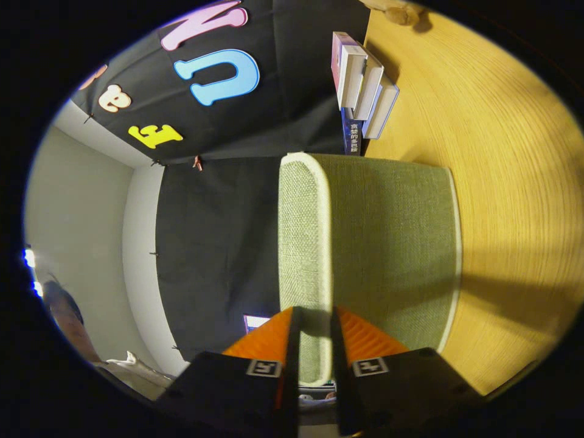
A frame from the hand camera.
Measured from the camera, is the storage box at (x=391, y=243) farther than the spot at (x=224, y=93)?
No
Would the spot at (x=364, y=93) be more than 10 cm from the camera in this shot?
Yes
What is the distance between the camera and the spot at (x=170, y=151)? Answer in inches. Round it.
Its depth is about 45 in.
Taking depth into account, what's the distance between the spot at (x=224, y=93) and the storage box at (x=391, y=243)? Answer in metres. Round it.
Just about 0.87 m.
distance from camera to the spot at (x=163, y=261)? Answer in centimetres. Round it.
Somewhere near 138 cm.
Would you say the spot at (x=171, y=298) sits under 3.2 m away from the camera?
Yes
